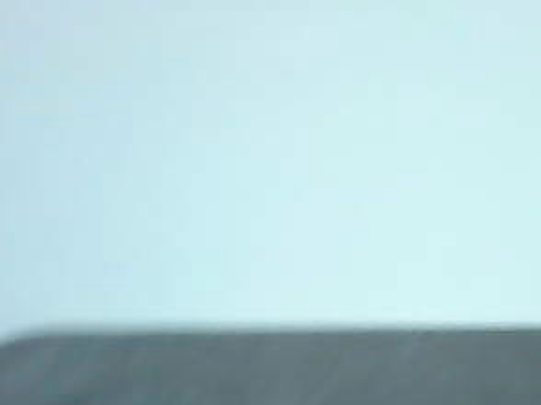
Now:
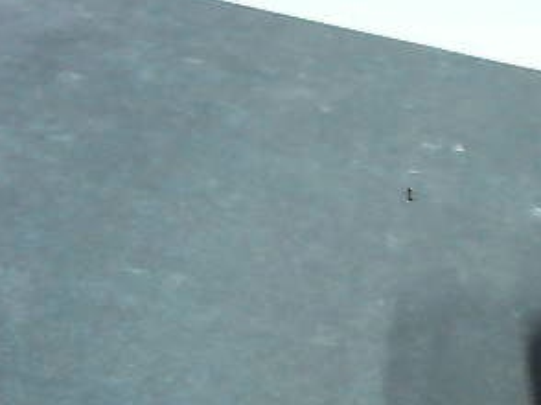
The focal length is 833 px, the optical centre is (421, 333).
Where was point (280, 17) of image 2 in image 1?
[261, 330]
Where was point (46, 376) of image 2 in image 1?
out of view
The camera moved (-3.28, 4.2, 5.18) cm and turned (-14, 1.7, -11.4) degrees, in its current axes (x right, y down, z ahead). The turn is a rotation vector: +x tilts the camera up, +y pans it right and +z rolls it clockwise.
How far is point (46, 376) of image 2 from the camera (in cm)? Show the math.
In image 1: out of view, so can't triangulate
Estimated depth ≈ 29.8 cm
